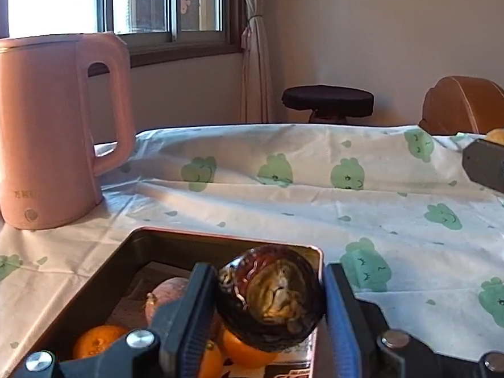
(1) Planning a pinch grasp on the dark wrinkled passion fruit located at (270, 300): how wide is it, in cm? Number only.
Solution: 3.4
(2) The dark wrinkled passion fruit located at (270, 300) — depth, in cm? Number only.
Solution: 10.2
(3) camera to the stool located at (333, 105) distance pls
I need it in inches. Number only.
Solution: 80.2
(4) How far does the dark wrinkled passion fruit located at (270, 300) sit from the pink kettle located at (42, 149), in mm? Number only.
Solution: 332
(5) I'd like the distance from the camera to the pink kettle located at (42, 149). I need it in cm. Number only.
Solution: 31.6
